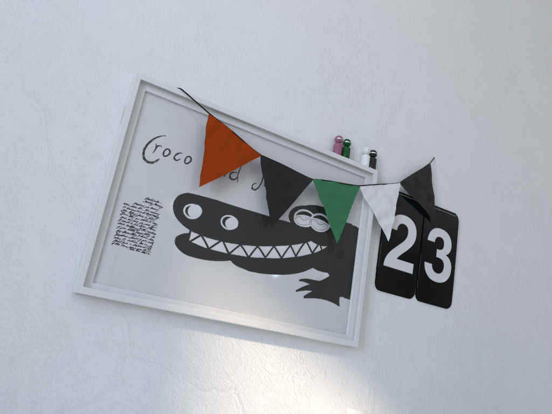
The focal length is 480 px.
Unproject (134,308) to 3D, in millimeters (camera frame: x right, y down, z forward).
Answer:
(-296, 204, 1000)

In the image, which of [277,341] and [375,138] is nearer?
[277,341]

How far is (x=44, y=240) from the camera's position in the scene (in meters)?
0.94

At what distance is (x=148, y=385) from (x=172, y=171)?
46 cm

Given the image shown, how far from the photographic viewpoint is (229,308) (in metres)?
1.08

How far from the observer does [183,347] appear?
3.40 ft

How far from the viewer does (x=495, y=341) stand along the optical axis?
1.53 metres

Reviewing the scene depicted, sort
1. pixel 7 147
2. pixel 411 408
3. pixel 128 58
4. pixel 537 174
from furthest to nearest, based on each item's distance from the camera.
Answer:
pixel 537 174, pixel 411 408, pixel 128 58, pixel 7 147

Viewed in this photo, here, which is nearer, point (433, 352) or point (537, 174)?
point (433, 352)

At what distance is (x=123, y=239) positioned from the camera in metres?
0.99

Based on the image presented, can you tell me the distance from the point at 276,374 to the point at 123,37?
86cm

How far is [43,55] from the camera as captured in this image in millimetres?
994

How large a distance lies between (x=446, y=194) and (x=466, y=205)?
0.10 m

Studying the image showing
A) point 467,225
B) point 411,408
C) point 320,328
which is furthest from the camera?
point 467,225

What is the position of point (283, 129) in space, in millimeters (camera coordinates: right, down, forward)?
(19, -215, 1262)

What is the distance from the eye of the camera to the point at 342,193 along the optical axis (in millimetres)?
1276

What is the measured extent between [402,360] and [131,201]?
33.6 inches

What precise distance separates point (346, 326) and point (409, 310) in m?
0.25

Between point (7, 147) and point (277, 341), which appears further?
point (277, 341)

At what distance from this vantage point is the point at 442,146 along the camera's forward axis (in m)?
1.56

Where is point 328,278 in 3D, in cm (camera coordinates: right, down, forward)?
(13, 17, 123)

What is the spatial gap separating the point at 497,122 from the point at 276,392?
1.25m

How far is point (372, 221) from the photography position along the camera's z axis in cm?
132
